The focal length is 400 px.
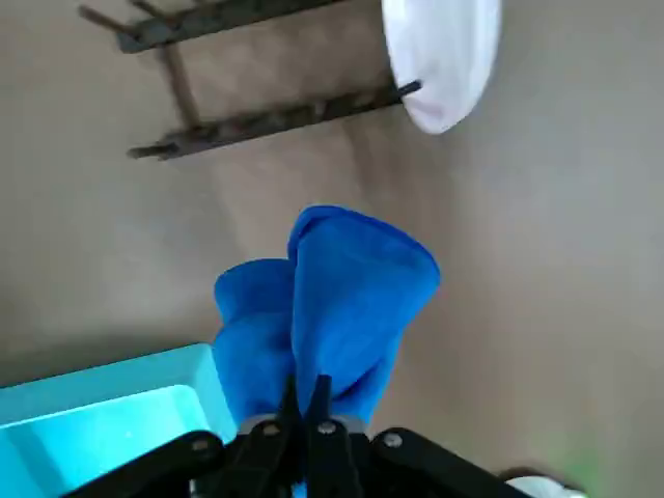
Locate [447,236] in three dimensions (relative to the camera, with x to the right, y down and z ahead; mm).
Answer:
(134, -17, 470)

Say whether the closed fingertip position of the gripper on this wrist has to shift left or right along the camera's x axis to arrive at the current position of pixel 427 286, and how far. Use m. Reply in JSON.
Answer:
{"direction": "right", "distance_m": 0.052}

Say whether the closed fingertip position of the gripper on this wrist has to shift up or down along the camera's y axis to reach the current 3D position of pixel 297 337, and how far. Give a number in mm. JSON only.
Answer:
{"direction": "up", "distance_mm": 21}

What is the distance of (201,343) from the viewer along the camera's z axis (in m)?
0.50

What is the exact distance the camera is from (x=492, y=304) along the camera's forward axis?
1.637 feet

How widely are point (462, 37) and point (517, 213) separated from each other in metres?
0.25

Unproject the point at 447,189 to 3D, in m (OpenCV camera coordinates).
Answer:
(0.129, -0.069, 0.453)

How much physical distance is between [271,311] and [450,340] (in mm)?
372

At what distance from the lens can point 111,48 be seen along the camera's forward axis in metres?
0.40

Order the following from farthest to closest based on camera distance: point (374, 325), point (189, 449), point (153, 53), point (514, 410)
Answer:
point (514, 410), point (153, 53), point (374, 325), point (189, 449)

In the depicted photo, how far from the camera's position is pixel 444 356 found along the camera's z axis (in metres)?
0.52

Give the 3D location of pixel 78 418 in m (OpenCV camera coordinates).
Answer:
(-0.337, 0.222, 0.526)

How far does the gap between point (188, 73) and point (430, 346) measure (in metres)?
0.42

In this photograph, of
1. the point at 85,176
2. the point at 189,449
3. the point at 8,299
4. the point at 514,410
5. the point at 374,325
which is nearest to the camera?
the point at 189,449

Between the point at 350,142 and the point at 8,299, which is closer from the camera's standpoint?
the point at 350,142

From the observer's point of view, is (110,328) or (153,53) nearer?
(153,53)

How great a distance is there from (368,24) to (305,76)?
8.0 centimetres

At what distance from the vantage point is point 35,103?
0.41 m

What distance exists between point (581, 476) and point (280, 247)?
56.2 centimetres

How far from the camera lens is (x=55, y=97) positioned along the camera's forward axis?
1.345ft

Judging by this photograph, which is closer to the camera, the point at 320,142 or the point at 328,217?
the point at 328,217

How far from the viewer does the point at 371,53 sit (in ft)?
1.34

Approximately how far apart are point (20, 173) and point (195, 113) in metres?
0.20

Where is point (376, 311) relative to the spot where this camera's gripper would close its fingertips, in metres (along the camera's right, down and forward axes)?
(0.027, -0.029, 0.014)

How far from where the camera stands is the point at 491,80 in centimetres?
41.9

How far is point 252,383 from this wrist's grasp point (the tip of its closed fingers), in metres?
0.03

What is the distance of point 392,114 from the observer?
427 millimetres
